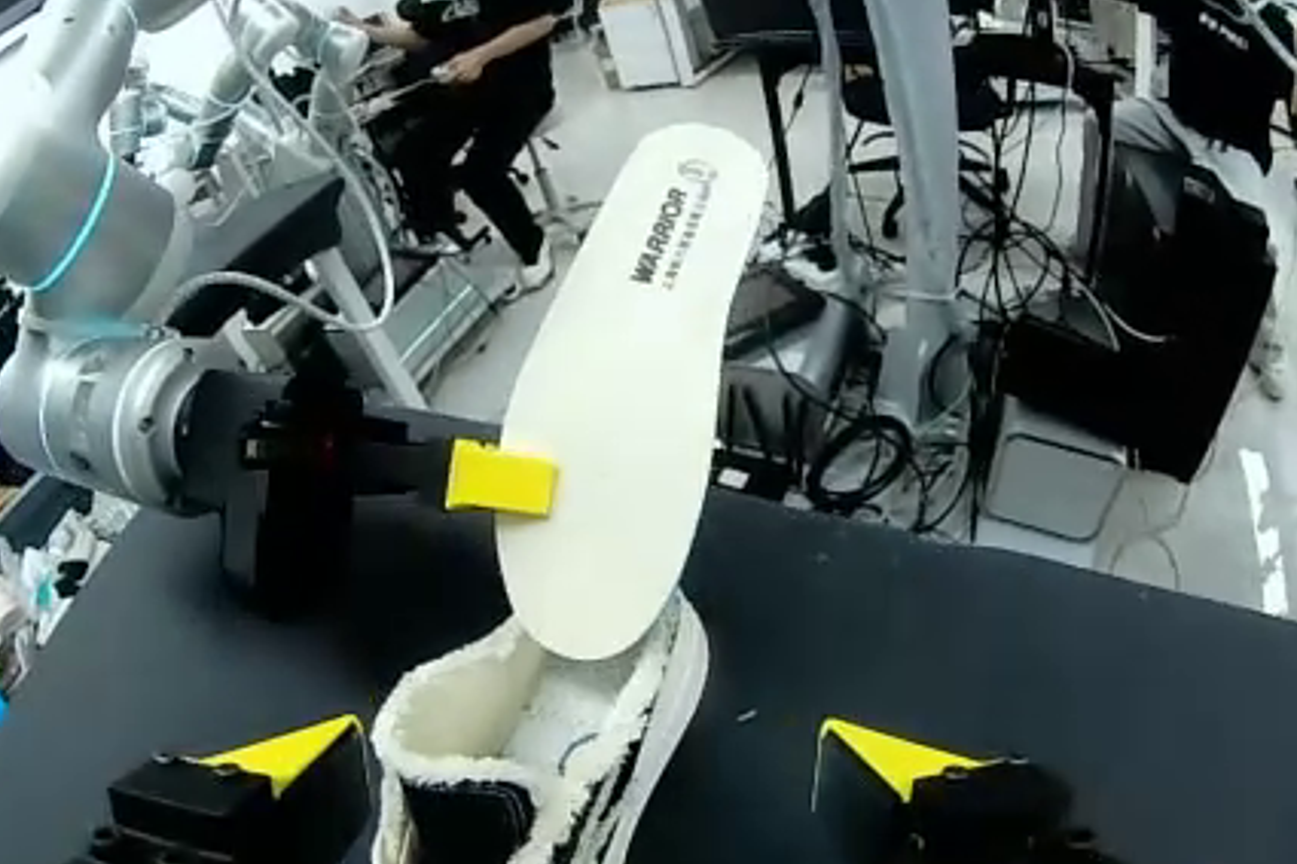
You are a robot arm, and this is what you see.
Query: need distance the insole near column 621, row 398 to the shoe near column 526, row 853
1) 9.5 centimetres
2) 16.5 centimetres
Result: 2
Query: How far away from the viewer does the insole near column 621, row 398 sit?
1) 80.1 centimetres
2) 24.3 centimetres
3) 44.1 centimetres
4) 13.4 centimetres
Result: 2
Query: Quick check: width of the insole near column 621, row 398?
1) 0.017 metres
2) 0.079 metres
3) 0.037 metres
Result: 2
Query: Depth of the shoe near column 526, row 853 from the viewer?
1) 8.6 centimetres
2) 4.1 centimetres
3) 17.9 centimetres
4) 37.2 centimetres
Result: 3
